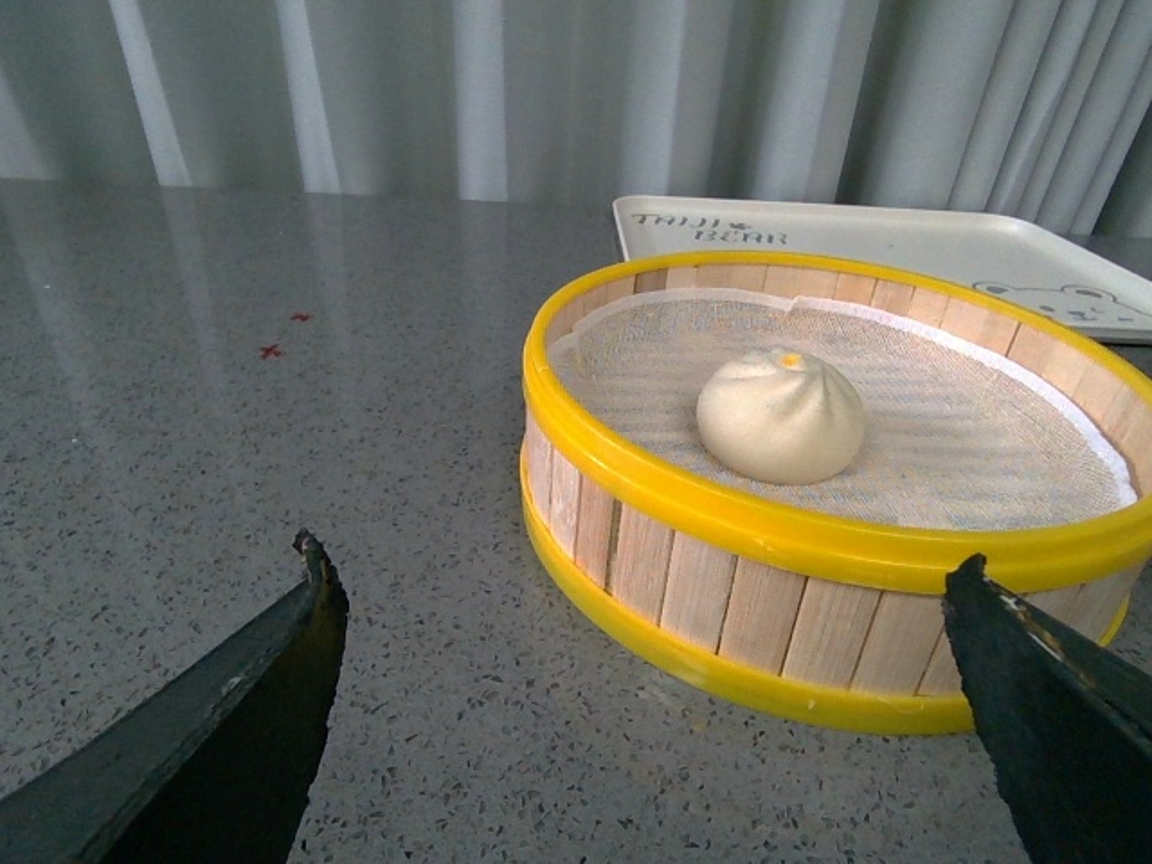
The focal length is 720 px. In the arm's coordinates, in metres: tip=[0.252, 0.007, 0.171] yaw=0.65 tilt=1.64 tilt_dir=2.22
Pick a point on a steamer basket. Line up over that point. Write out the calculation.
Steamer basket: pixel (798, 612)
Spot straight below the gripper: below the picture
Gap right in the picture ≈ 0.050 m
Gap up in the picture ≈ 0.065 m
Picture right, in the arm's axes = (cos(yaw), sin(yaw)) = (cos(0.65), sin(0.65)) = (0.796, 0.605)
Picture up, in the arm's axes = (-sin(yaw), cos(yaw)) = (-0.605, 0.796)
Move = gap right × picture right + gap up × picture up = 0.050 × (0.796, 0.605) + 0.065 × (-0.605, 0.796) = (0.000, 0.082) m
Target = tip + move = (0.252, 0.007) + (0.000, 0.082) = (0.252, 0.089) m
Length of the move = √(0.000² + 0.082²) = 0.082 m
Lined up before the move (within 0.02 m)? 0.082 ≥ 0.02, so no
